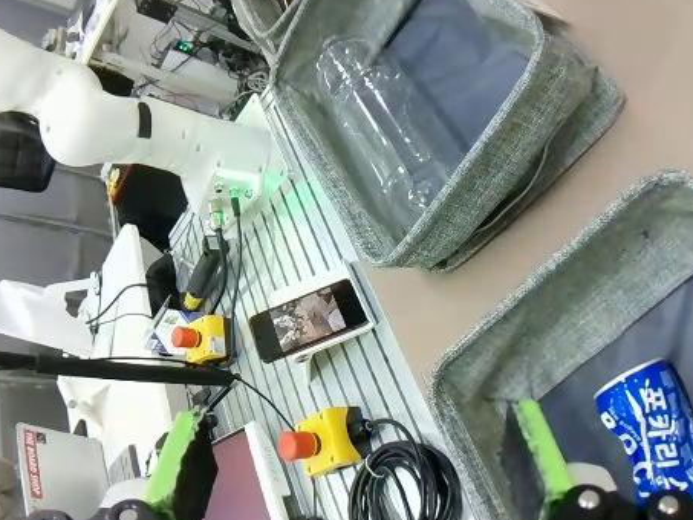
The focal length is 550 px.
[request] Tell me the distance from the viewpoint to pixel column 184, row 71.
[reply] Looks like 222.9 cm.
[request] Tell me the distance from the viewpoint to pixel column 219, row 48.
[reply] Looks like 232.9 cm.
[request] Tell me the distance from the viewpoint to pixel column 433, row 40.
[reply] Looks like 51.3 cm.
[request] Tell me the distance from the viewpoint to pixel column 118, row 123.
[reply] Looks like 75.8 cm.
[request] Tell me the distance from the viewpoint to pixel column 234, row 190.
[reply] Looks like 94.1 cm.
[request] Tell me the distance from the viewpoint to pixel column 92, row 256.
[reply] Looks like 367.6 cm.
